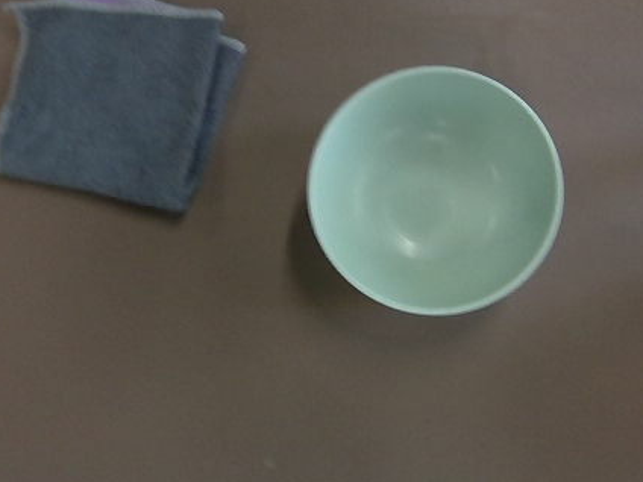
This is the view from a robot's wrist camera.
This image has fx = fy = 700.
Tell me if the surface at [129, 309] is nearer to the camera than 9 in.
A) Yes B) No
B)
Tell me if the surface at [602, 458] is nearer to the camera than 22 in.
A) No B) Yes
B)
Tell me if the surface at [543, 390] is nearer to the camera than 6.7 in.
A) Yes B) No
B)
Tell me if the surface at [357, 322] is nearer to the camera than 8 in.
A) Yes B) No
B)
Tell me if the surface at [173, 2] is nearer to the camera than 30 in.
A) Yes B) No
A)
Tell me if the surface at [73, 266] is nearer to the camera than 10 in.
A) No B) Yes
A)
